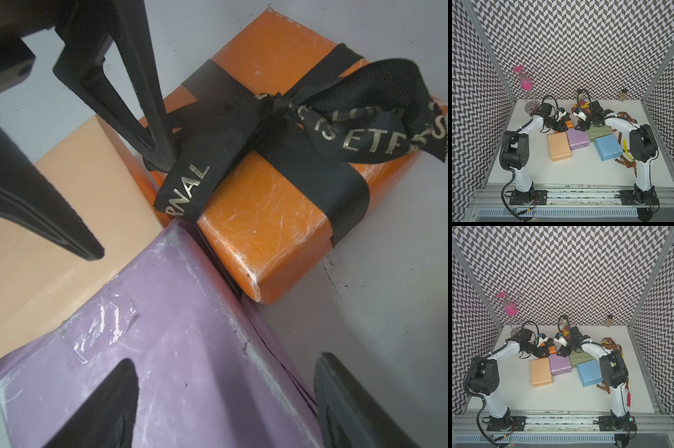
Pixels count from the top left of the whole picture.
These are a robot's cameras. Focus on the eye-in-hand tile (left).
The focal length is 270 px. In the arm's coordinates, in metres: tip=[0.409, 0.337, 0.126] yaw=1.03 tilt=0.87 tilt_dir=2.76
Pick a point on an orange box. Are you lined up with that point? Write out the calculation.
Orange box: at (262, 226)
Where the gripper would land if lowered straight down: (216, 359)
Offset right in the image ≈ 0.026 m
Offset up in the image ≈ 0.062 m
Image right, in the arm's axes = (cos(yaw), sin(yaw)) = (cos(1.03), sin(1.03)) = (0.515, 0.857)
Image up, in the arm's axes = (-sin(yaw), cos(yaw)) = (-0.857, 0.515)
Move = offset right * image right + offset up * image up = 0.026 * (0.515, 0.857) + 0.062 * (-0.857, 0.515) = (-0.040, 0.054) m
Goal = tip + move = (0.409, 0.337) + (-0.040, 0.054) = (0.369, 0.391) m
Length of the move = sqrt((-0.040)^2 + 0.054^2) = 0.067 m
Lined up (within 0.02 m)? 0.067 >= 0.02, so no
